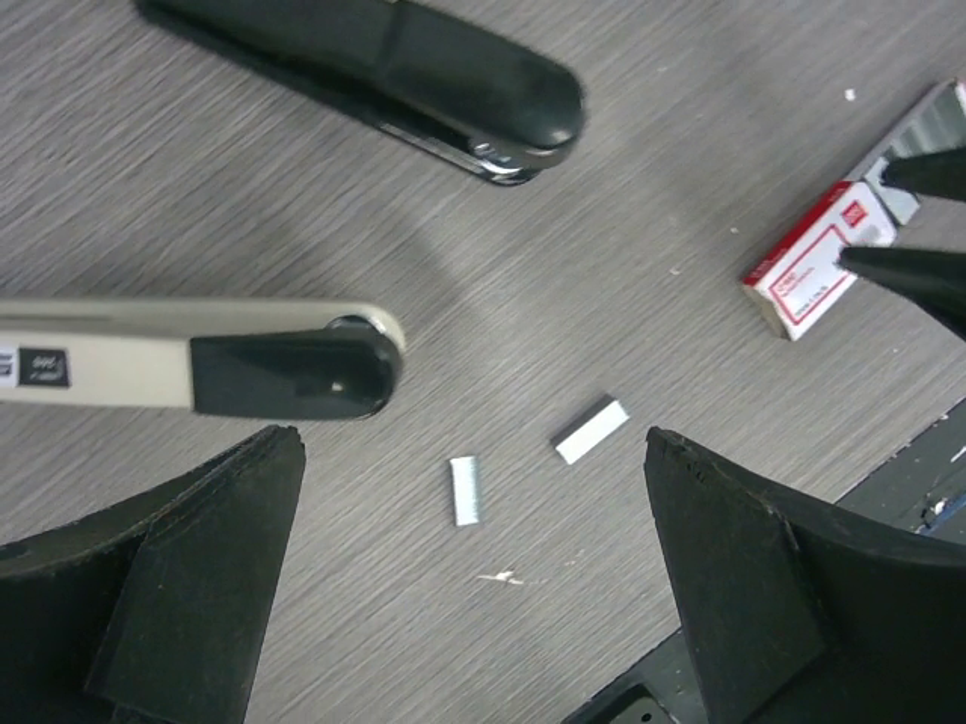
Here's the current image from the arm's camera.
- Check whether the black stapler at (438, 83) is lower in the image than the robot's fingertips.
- No.
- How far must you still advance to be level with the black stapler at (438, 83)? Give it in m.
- 0.088 m or so.
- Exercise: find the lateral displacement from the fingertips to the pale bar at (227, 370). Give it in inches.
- Roughly 3.0 in to the left for the pale bar at (227, 370).
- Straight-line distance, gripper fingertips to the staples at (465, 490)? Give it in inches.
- 5.1 in, roughly.
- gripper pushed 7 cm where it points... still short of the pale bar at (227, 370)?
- no
